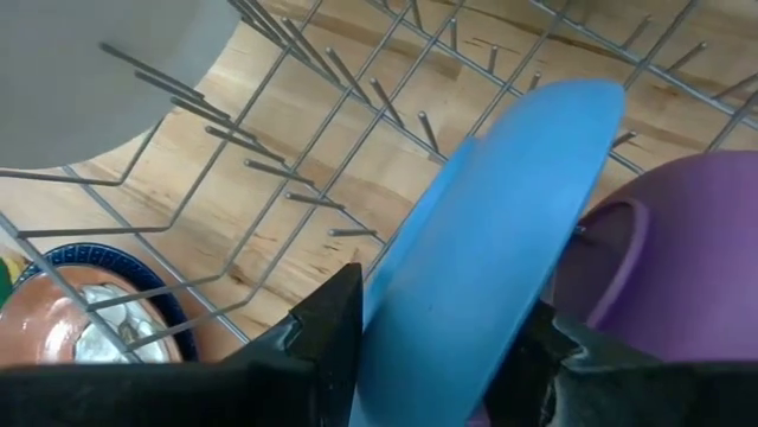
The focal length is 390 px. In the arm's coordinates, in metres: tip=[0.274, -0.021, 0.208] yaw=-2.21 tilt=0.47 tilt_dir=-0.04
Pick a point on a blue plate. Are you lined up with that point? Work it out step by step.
Blue plate: at (475, 261)
Going straight down, the gripper lands at: (415, 276)
Gap right in the picture ~ 0.017 m
Gap up in the picture ~ 0.006 m
Picture right, in the arm's axes = (cos(yaw), sin(yaw)) = (cos(-2.21), sin(-2.21)) = (-0.597, -0.803)
Picture up, in the arm's axes = (-sin(yaw), cos(yaw)) = (0.803, -0.597)
Move = gap right * picture right + gap up * picture up = 0.017 * (-0.597, -0.803) + 0.006 * (0.803, -0.597) = (-0.005, -0.017) m
New position = tip + move = (0.274, -0.021) + (-0.005, -0.017) = (0.269, -0.038) m
Distance to move = sqrt((-0.005)**2 + (-0.017)**2) = 0.018 m
Lined up (within 0.02 m)? 0.018 < 0.02, so yes
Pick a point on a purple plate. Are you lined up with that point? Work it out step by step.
Purple plate: at (663, 248)
Going straight down, the gripper lands at: (415, 276)
Gap right in the picture ~ 0.074 m
Gap up in the picture ~ 0.008 m
Picture right, in the arm's axes = (cos(yaw), sin(yaw)) = (cos(-2.21), sin(-2.21)) = (-0.597, -0.803)
Picture up, in the arm's axes = (-sin(yaw), cos(yaw)) = (0.803, -0.597)
Move = gap right * picture right + gap up * picture up = 0.074 * (-0.597, -0.803) + 0.008 * (0.803, -0.597) = (-0.038, -0.064) m
New position = tip + move = (0.274, -0.021) + (-0.038, -0.064) = (0.236, -0.085) m
Distance to move = sqrt((-0.038)**2 + (-0.064)**2) = 0.074 m
Lined up (within 0.02 m)? 0.074 >= 0.02, so no
